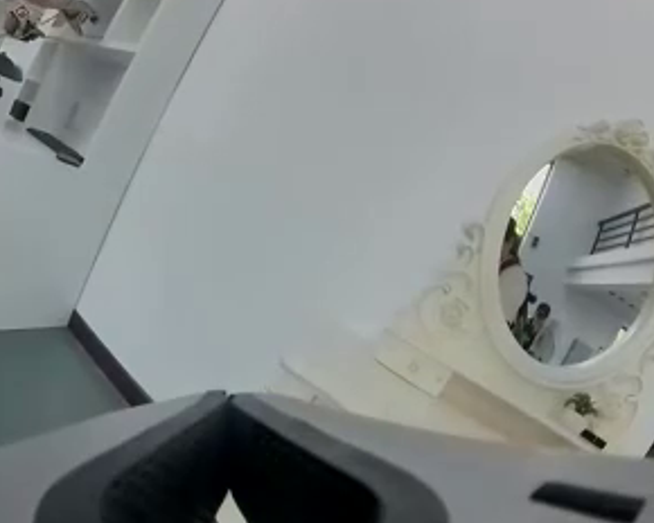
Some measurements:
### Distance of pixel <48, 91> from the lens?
Estimated at 115.5 cm.

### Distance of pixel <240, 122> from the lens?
Estimated at 110.1 cm.

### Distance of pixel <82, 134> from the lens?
Estimated at 131.3 cm.

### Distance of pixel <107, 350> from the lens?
Estimated at 118.2 cm.

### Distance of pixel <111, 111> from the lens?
Estimated at 97.9 cm.

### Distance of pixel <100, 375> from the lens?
Estimated at 116.1 cm.

